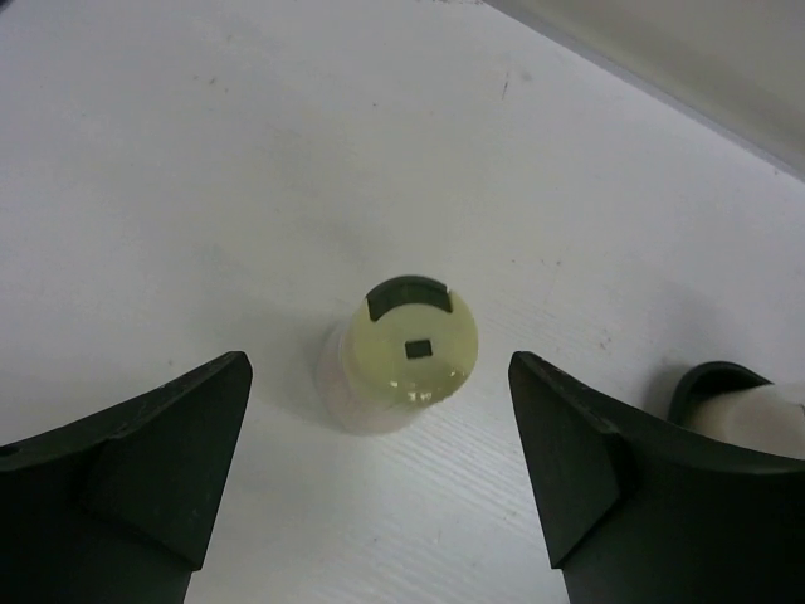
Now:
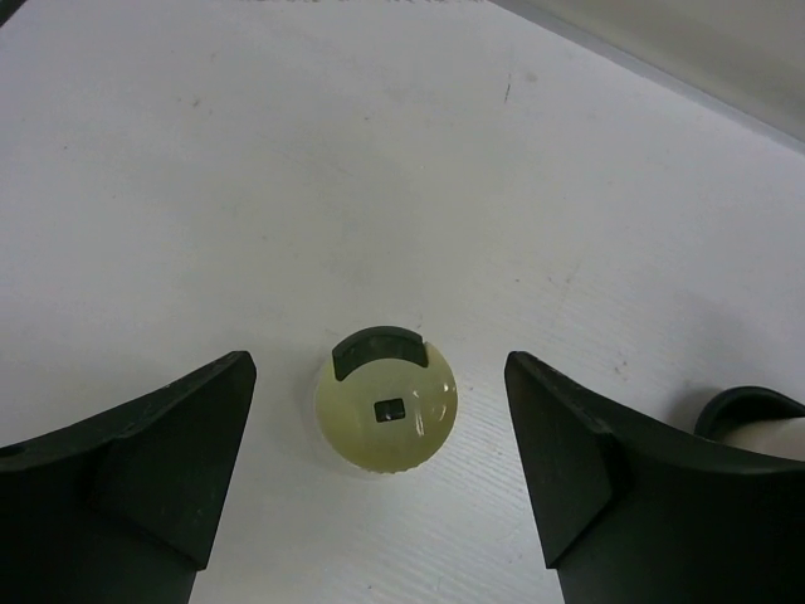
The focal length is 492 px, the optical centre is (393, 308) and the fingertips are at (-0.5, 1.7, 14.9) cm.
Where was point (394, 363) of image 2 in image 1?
[422, 308]
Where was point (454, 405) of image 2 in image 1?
[474, 349]
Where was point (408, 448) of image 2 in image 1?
[433, 384]
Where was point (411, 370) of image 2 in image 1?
[438, 315]
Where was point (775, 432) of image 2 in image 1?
[741, 398]
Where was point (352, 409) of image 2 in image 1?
[385, 347]
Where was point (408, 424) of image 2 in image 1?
[434, 362]
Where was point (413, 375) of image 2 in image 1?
[439, 319]
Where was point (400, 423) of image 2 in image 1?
[428, 360]
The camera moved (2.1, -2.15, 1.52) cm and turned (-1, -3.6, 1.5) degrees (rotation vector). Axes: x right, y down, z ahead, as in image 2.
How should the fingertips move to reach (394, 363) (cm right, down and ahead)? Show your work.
Match in image 1: (422, 308)
Lens distortion: small
With the camera's turn undone = (422, 308) rotated by (1, 3.6, -1.5) degrees = (453, 298)
Disparity in y = 298 − 363 = -65 px
Pixels from centre = 298 − 308 = -10 px
Depth = (focal length × move down − pixels from centre × move ahead) ÷ disparity = (492 × (-2.15) − (-10) × 1.52) ÷ (-65) = (-1057.8 − (-15.2)) ÷ (-65) = -1042.6 ÷ (-65) = 16.0 cm
Right of the camera = (x − centre x) × depth ÷ focal length = (394 − 393) × 16.0 ÷ 492 = 0.0 cm
Down from the camera = (y − centre y) × depth ÷ focal length = (363 − 308) × 16.0 ÷ 492 = 1.8 cm
From the fingertips = (right, down, depth) − fingertips = (0.0, 1.8, 16.0) − (-0.5, 1.7, 14.9) = (0.5, 0.1, 1.1) cm
Between the fingers? maybe
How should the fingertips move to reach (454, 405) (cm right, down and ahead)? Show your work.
Match in image 1: (474, 349)
Lens distortion: small
With the camera's turn undone = (474, 349) rotated by (1, 3.6, -1.5) degrees = (507, 338)
Disparity in y = 338 − 405 = -67 px
Pixels from centre = 338 − 308 = 30 px
Depth = (focal length × move down − pixels from centre × move ahead) ÷ disparity = (492 × (-2.15) − 30 × 1.52) ÷ (-67) = (-1057.8 − 45.6) ÷ (-67) = -1103.4 ÷ (-67) = 16.5 cm
Right of the camera = (x − centre x) × depth ÷ focal length = (454 − 393) × 16.5 ÷ 492 = 2.0 cm
Down from the camera = (y − centre y) × depth ÷ focal length = (405 − 308) × 16.5 ÷ 492 = 3.3 cm
From the fingertips = (right, down, depth) − fingertips = (2.0, 3.3, 16.5) − (-0.5, 1.7, 14.9) = (2.5, 1.6, 1.6) cm
Between the fingers? no
